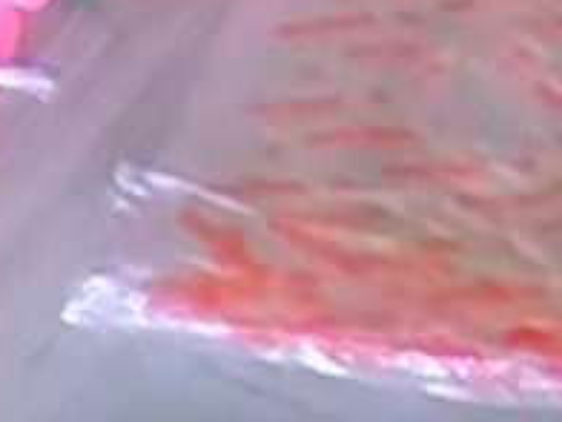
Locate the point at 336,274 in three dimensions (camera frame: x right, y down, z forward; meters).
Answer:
(0.015, 0.017, 0.487)

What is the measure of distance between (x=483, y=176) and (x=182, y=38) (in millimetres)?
111

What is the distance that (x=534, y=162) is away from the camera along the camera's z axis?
53.1 centimetres

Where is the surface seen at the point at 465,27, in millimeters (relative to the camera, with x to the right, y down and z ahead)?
(58, -57, 576)

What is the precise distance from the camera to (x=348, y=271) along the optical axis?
0.487 metres

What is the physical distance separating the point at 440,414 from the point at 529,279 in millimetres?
45

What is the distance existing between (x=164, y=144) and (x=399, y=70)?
0.078m

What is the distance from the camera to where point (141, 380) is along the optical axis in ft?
1.539

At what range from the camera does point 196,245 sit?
1.606 feet

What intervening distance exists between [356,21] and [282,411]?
15.8cm

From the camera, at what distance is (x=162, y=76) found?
56.0 cm

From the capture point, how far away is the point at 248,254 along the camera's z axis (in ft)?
1.606

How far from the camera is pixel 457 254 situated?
49.4cm

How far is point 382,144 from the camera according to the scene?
0.530 m

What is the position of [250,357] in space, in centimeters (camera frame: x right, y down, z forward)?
(-0.8, 3.8, 47.3)

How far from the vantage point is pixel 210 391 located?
47.0 cm

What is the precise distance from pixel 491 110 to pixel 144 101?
103mm
